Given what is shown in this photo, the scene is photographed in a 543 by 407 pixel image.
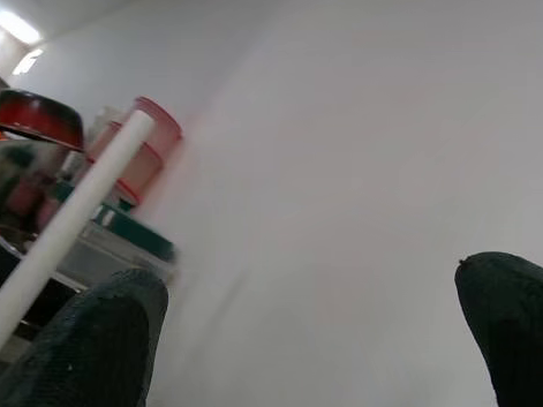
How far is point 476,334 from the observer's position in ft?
0.294

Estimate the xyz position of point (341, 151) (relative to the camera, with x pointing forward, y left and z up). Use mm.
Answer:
(860, -126, 93)

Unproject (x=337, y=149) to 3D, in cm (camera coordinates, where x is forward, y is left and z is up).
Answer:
(87.0, -11.9, 9.9)

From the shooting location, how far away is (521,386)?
7.5 centimetres

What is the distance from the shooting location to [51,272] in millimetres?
588

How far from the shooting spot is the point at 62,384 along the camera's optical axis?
6.2 cm

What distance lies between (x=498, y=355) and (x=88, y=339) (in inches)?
2.66

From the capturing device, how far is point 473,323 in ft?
0.295

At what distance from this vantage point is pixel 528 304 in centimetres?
7.1

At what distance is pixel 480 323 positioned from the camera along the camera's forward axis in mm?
86

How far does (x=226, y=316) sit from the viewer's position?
84.4 centimetres

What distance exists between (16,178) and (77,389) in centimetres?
93.2

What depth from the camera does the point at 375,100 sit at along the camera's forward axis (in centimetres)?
87.3

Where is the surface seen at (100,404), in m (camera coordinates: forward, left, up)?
(0.068, 0.025, -0.029)
